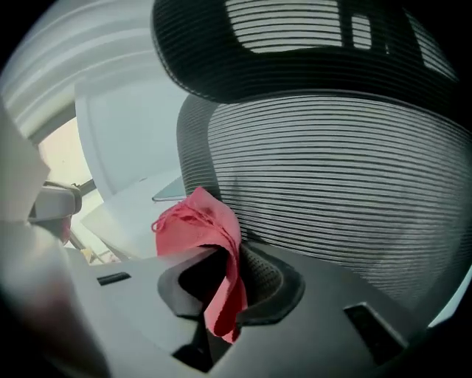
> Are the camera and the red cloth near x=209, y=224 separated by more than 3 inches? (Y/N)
Y
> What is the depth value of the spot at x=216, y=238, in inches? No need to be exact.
4 inches.
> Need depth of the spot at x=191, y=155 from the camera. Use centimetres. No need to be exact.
Maybe 14 centimetres.
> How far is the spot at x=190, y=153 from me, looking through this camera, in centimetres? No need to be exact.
The spot at x=190, y=153 sits about 14 centimetres away.
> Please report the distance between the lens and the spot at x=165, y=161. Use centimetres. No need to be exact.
Somewhere near 88 centimetres.
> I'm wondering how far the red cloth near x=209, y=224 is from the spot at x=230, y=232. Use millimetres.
I'd say 24 millimetres.
